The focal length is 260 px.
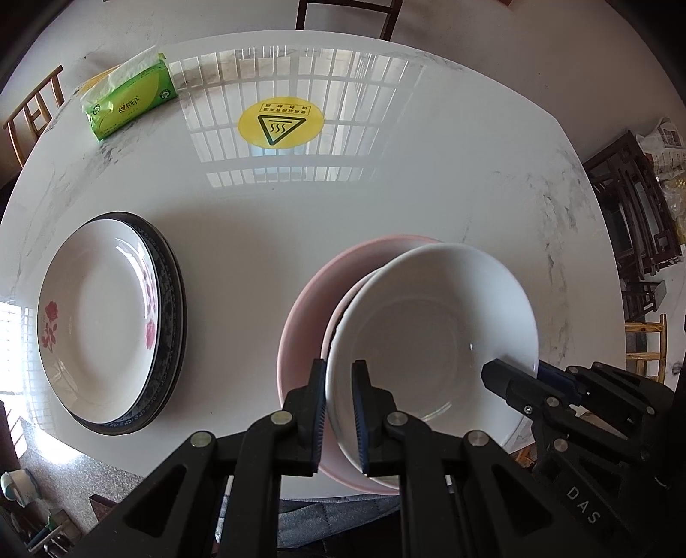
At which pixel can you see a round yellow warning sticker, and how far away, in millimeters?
(281, 122), 248 millimeters

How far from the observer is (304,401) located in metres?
0.09

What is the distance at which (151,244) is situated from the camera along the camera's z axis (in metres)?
0.17

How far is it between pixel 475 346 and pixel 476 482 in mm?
117

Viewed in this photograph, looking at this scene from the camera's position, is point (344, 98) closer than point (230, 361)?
No

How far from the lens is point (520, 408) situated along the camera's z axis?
0.329 feet

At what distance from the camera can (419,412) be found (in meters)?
0.16

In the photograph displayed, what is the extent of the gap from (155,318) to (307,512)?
241 millimetres

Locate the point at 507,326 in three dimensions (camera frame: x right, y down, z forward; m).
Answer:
(0.098, 0.018, 0.130)

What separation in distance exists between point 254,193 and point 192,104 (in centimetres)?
19.4

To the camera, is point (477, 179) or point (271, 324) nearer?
point (271, 324)

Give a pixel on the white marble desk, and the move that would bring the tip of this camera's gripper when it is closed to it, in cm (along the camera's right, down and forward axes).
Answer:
(299, 206), offset (-3.5, -11.7, 9.8)

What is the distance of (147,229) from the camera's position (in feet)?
0.56

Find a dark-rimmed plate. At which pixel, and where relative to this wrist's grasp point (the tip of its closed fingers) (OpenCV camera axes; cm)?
(172, 300), offset (-12.3, -3.2, 3.7)

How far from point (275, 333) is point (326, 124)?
0.24 m

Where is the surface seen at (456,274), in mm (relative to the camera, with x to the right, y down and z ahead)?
(64, -12, 131)

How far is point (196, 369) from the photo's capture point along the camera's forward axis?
188mm

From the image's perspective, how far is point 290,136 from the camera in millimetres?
245

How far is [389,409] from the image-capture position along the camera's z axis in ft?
0.28

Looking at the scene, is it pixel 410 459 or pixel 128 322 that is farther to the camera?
pixel 128 322

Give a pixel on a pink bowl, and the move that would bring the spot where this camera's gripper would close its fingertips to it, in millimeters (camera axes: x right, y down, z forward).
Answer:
(308, 309), offset (-16, -28, 8)

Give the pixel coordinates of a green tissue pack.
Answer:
(128,101)

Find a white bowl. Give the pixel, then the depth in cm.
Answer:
[433, 339], 16.1 cm
